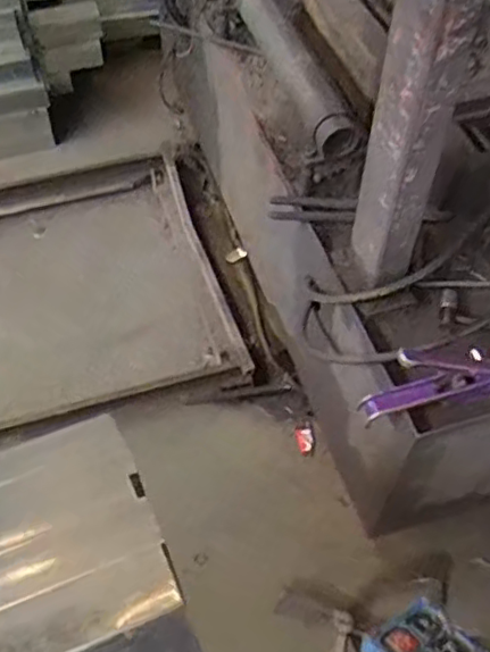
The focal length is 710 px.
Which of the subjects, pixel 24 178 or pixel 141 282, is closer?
pixel 141 282

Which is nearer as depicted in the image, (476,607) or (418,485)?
(418,485)

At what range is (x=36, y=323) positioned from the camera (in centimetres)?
189.2

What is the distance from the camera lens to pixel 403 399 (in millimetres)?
1067

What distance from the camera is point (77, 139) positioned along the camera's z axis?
2.162 m

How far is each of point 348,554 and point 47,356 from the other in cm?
85.3

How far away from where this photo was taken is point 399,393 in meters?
1.073

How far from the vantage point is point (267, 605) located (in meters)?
1.400

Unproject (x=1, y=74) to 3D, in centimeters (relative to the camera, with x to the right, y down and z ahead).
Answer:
(-72.5, -75.0, 205.2)

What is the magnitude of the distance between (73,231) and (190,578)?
40.49 inches

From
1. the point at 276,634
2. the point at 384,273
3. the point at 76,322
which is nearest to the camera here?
the point at 384,273

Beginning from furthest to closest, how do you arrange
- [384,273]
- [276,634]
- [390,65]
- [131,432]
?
1. [131,432]
2. [276,634]
3. [384,273]
4. [390,65]

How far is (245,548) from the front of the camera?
1.541 metres

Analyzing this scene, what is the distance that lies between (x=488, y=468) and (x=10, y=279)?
127.8 centimetres

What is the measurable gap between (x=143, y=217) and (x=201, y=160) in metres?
0.237

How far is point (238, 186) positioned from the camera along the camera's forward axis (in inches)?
67.83

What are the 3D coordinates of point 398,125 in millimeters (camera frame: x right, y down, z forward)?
(205, -268, 944)

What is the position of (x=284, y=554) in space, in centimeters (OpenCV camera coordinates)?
(8.3, 48.3, 153.8)

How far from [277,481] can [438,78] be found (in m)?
0.969

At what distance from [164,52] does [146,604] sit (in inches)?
79.75

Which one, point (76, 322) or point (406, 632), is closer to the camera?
point (406, 632)

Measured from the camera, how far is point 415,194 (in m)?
1.009

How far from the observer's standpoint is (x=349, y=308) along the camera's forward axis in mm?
1189
